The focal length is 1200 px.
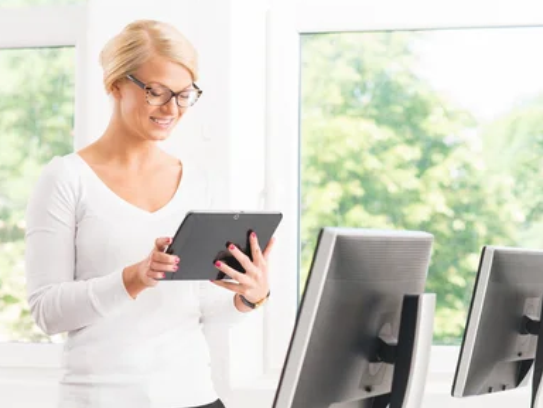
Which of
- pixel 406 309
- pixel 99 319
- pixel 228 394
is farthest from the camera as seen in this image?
pixel 228 394

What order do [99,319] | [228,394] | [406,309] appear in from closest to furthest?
[406,309] → [99,319] → [228,394]

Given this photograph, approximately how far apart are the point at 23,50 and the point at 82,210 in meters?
2.06

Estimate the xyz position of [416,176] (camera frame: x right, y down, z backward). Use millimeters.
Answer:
(486, -93, -4041)

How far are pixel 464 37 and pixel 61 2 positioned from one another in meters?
1.43

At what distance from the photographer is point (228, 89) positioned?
3.81m

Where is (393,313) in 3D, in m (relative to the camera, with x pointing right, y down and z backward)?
(0.19, 0.17, -1.85)

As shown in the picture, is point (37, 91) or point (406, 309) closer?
point (406, 309)

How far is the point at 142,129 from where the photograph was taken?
2.52 meters

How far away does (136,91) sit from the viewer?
2496mm

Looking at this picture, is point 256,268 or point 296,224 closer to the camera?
point 256,268

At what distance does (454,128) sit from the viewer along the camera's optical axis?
4007 millimetres

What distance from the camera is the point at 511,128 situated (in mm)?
3961

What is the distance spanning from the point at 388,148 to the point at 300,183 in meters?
0.32

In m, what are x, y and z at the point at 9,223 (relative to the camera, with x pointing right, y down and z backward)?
(-0.94, 0.07, -4.33)

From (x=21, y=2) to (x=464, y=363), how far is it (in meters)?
2.52

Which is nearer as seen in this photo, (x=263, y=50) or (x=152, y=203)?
(x=152, y=203)

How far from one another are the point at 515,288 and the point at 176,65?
870 mm

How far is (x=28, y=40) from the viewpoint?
14.0 ft

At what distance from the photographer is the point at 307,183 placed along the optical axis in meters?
4.13

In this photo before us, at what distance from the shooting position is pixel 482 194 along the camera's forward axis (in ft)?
13.0

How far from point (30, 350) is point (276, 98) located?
1.23m

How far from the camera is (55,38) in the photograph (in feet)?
13.9
